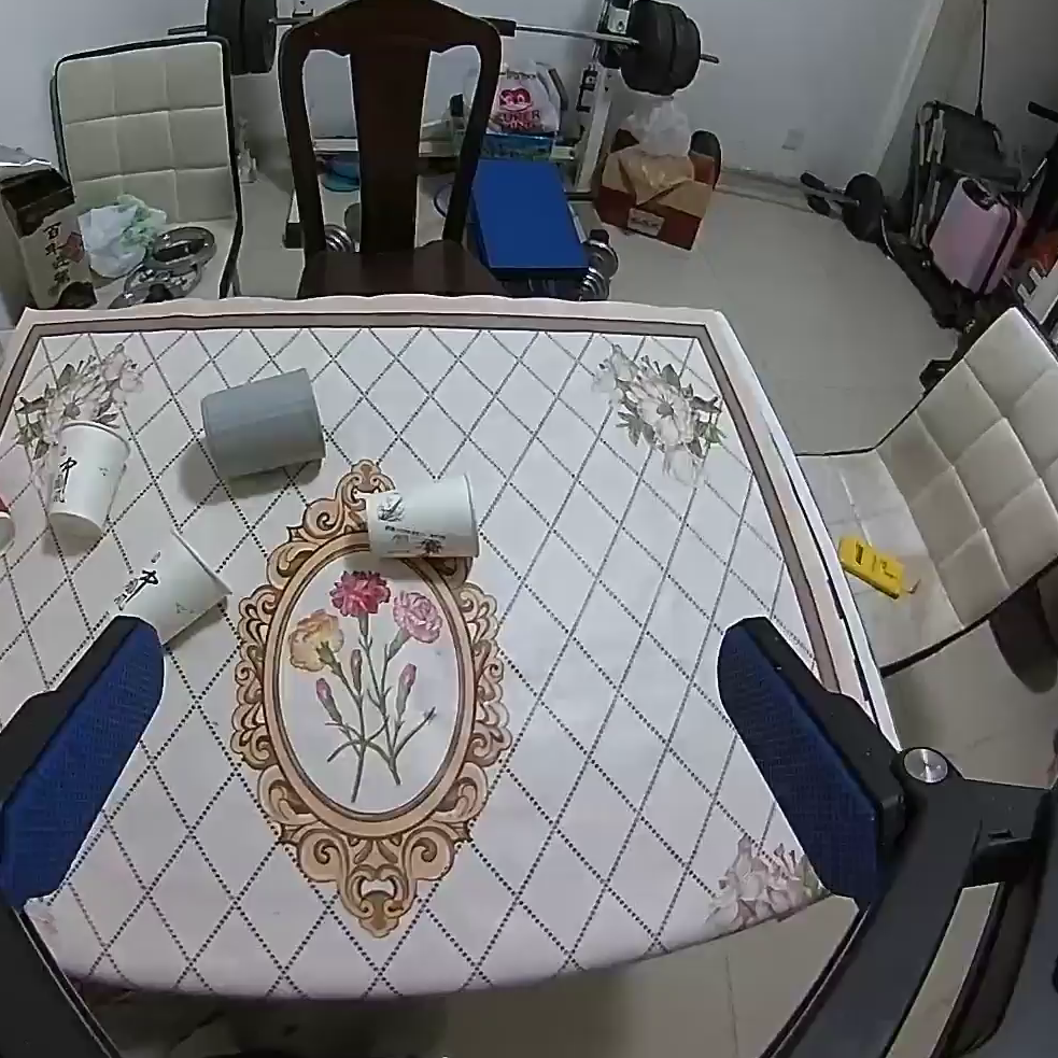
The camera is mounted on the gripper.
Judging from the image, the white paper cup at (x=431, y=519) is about 84 mm long.
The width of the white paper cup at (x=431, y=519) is 55 mm.
